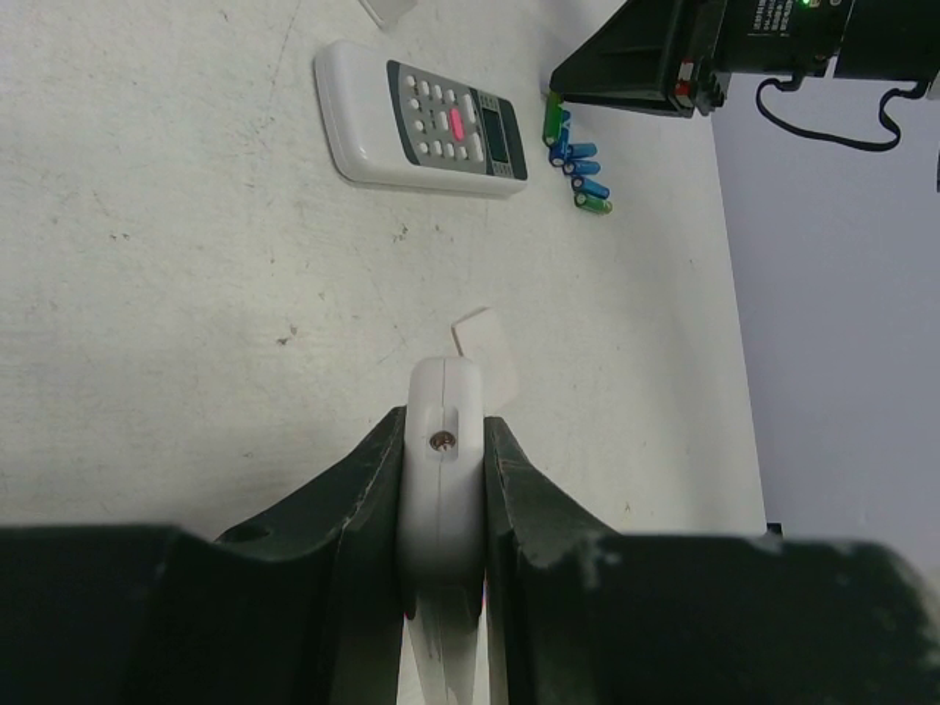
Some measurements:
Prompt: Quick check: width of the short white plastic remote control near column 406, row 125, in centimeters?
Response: 5.4 centimeters

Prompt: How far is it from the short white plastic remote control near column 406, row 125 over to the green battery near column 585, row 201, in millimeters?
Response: 189 millimeters

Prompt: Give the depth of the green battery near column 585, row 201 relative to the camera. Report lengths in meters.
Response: 0.398 meters

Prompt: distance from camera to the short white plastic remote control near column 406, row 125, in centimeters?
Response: 24.2 centimeters

